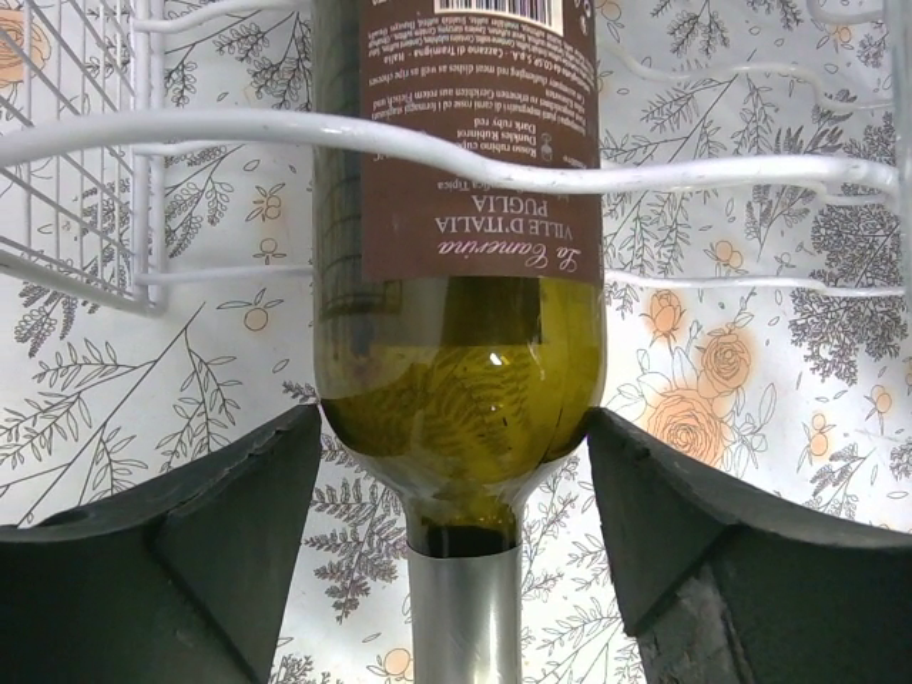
Operator: To get the rack at column 103, row 124 centred in the shot as soon as possible, should the camera turn left or right?
Robot: Left
Operator: With 12 o'clock as straight ahead, which is closer to the direction of the rack at column 103, row 124 for a viewer in front of the camera looking back at it: 3 o'clock or 9 o'clock?
Robot: 3 o'clock
Operator: If the image were displayed upside down on a monitor, which of the brown label at column 492, row 77 or the bottle at column 460, row 312 would a viewer see further down the screen?
Robot: The brown label
Operator: If y increases upward from the bottom of the image, is the y of the brown label at column 492, row 77 minus the y of the bottle at column 460, row 312 positive or negative?
Robot: Positive
